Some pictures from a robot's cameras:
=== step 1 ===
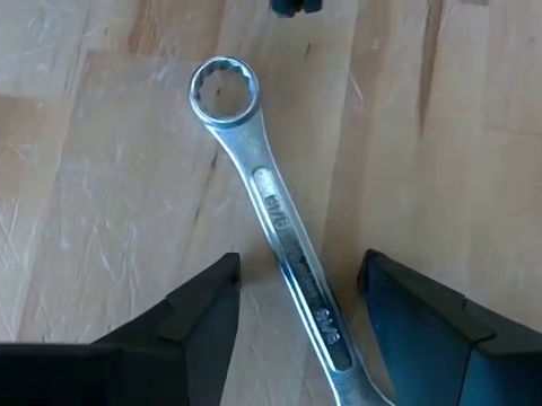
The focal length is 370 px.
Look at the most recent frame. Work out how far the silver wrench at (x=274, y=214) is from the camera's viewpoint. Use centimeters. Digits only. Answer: 10.8
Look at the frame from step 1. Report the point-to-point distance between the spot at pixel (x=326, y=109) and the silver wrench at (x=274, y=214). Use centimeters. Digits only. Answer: 3.6
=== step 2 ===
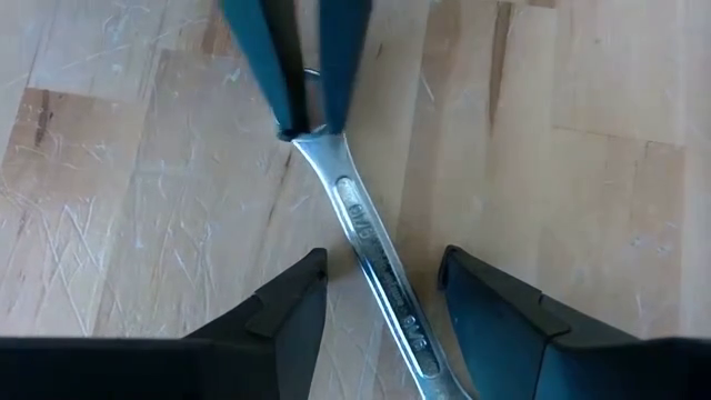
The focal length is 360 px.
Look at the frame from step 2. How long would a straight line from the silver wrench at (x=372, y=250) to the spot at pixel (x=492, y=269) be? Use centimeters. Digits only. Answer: 3.4
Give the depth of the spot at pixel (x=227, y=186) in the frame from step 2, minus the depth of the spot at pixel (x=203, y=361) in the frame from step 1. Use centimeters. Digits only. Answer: 4.5
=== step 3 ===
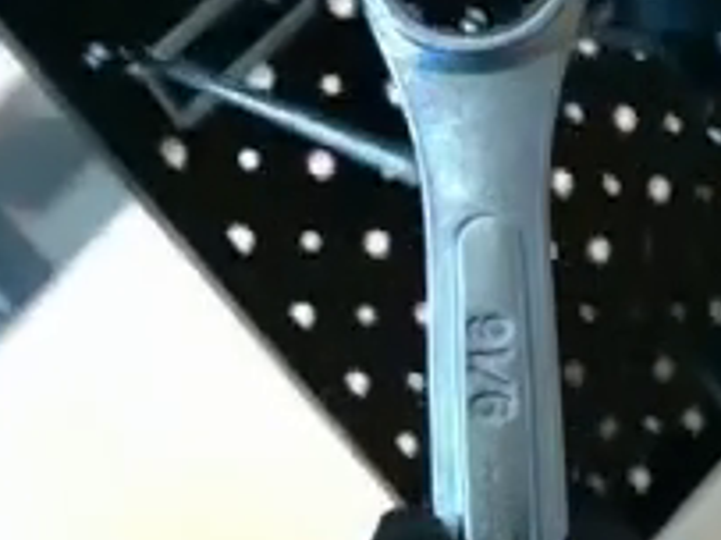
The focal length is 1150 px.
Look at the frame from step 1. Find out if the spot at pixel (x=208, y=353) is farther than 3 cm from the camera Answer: yep
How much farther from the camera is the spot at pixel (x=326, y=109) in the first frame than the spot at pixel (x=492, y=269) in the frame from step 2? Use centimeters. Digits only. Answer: 2.3
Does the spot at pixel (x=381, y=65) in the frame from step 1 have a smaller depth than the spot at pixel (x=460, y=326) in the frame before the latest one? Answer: nope
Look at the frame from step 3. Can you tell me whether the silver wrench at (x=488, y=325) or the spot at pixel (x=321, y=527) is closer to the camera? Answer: silver wrench at (x=488, y=325)
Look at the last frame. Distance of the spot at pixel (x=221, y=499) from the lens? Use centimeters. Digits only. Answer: 56.2
